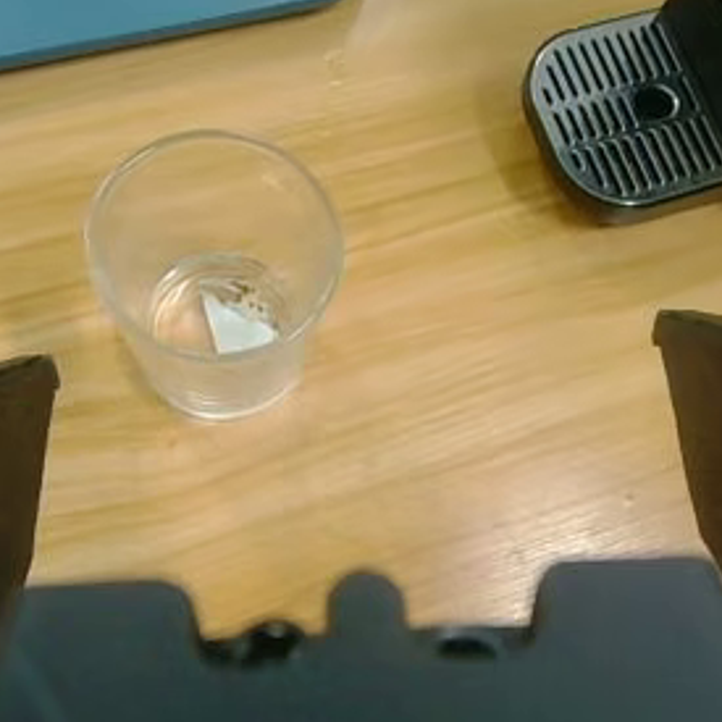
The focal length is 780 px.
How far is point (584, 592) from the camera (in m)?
0.06
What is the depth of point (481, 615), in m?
0.29
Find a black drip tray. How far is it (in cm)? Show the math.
Position in the image: (615, 103)
Edges: (575, 30), (663, 206)
Apparent span = √((663 − 575)² + (206 − 30)²) = 197 px
Actual span ≈ 8.4 cm
Distance from the camera = focal length × actual span / apparent span = 780 × 8.4 / 197 = 33.3 cm
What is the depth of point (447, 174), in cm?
33.2
